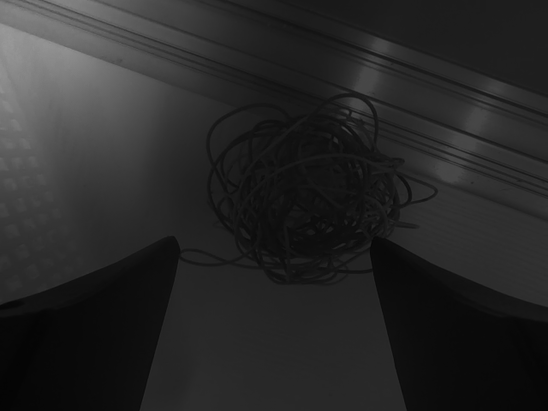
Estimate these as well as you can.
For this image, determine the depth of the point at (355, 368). 233 mm.
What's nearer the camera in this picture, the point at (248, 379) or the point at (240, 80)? The point at (240, 80).
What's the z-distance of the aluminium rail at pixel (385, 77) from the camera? 187 mm.
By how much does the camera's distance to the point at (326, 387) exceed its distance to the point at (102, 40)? 37 mm.
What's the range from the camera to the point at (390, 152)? 197 mm.
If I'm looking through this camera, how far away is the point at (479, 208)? 197 mm.
